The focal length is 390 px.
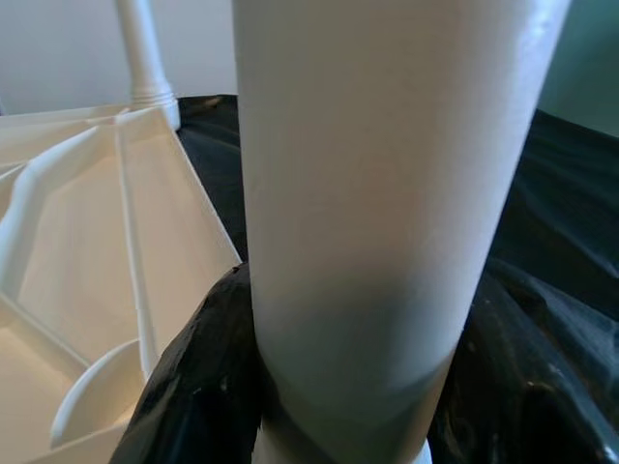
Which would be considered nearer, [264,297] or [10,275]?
[264,297]

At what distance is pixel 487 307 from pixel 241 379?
0.04 meters

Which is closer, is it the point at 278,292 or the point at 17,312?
the point at 278,292

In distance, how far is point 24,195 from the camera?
25.3cm

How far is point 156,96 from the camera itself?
0.47 m

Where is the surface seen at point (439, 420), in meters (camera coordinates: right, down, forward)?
(0.022, 0.032, 0.065)

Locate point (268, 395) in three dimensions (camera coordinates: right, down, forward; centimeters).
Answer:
(-0.7, 2.9, 6.7)

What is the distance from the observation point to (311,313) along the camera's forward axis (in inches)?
2.19

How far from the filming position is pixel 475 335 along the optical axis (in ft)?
0.20

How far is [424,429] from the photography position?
0.07 metres

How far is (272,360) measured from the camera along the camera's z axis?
0.207 feet

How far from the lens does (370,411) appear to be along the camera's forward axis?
0.199 feet

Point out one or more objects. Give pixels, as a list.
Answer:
- table leg (387, 192)

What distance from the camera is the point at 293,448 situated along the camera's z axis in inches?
2.68

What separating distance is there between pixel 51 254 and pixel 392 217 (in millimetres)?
224

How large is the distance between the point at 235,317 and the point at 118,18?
0.52 metres
